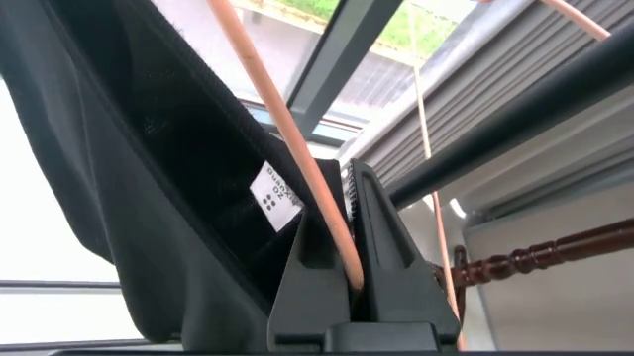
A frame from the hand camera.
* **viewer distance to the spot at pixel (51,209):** 88.2 cm.
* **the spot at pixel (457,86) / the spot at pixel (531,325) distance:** 107.3 cm.
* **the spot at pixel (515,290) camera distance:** 136.6 cm.
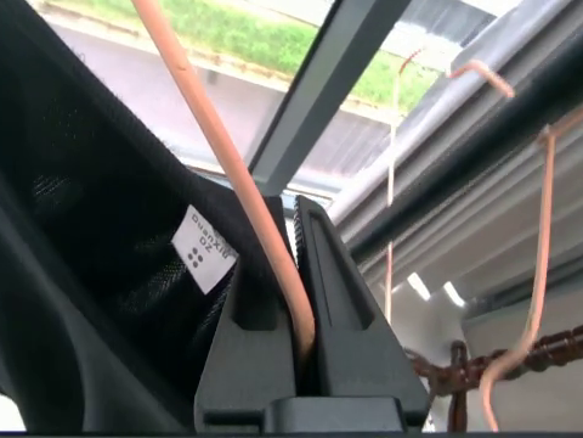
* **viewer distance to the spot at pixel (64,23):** 83.8 cm.
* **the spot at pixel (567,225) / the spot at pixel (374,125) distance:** 69.7 cm.
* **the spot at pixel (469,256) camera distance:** 142.0 cm.
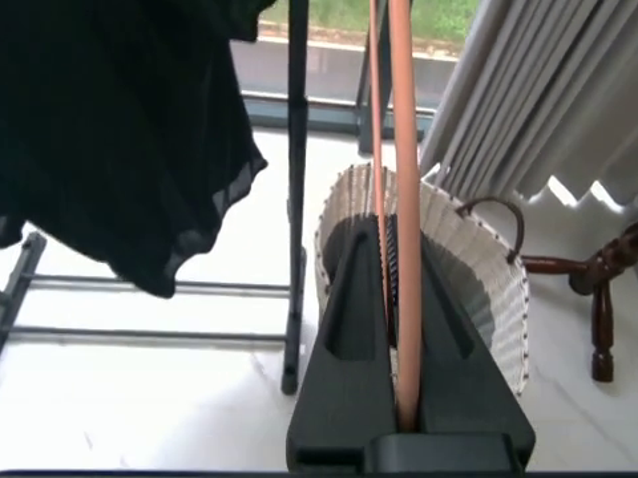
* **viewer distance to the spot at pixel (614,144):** 126.9 cm.
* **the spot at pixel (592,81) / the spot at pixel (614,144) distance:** 28.9 cm.
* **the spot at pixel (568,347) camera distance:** 125.2 cm.
